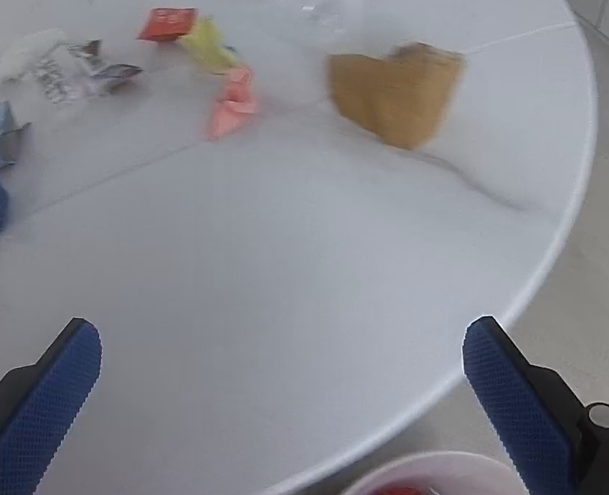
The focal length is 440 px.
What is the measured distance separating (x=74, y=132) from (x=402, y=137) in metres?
0.273

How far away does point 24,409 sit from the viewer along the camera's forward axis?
7.0 centimetres

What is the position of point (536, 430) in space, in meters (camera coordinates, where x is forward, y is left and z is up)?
(0.074, -0.046, -0.037)

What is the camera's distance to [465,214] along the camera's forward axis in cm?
27.4

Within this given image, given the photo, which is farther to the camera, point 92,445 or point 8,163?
point 8,163

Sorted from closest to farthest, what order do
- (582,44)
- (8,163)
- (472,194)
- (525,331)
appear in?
1. (472,194)
2. (8,163)
3. (582,44)
4. (525,331)

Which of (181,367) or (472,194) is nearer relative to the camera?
(181,367)

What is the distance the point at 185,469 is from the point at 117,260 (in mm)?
142

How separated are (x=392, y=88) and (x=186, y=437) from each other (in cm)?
23.9

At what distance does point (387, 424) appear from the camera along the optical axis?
8.54 inches

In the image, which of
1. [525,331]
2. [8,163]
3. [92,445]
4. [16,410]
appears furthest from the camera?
[525,331]

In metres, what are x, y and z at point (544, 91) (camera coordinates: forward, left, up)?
(0.326, -0.210, 0.128)

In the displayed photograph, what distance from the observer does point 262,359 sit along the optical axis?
0.239 meters

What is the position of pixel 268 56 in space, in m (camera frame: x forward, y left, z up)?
(0.367, 0.031, 0.169)

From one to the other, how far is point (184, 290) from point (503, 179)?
224 mm

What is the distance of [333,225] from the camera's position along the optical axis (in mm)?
278

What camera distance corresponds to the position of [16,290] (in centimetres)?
26.7

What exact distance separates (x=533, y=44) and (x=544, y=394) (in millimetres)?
402

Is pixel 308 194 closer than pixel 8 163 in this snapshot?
Yes

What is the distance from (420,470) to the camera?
0.460 meters

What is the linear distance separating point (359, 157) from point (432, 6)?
0.227 meters

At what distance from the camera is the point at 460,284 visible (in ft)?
0.824

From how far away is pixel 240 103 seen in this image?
1.016ft
